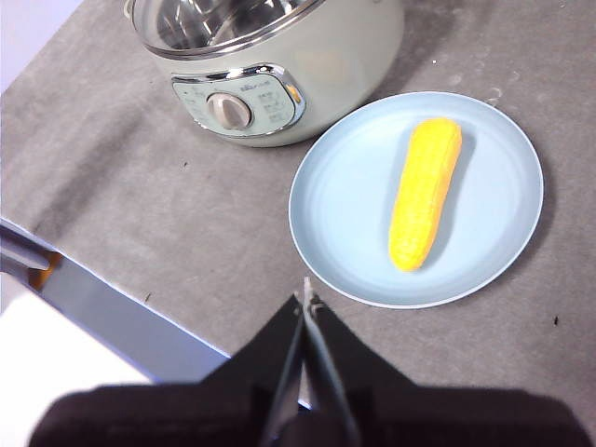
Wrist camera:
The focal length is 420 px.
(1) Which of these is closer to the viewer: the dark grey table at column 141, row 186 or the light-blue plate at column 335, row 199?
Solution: The light-blue plate.
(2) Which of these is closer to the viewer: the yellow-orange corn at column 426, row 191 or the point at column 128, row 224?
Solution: The yellow-orange corn at column 426, row 191.
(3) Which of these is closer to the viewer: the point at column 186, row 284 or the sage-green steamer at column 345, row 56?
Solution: The sage-green steamer at column 345, row 56.
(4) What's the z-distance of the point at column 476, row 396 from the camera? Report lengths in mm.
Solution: Around 57 millimeters.
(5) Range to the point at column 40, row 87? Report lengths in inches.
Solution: Around 27.6 inches.
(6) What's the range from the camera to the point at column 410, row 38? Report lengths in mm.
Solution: Around 450 millimeters.
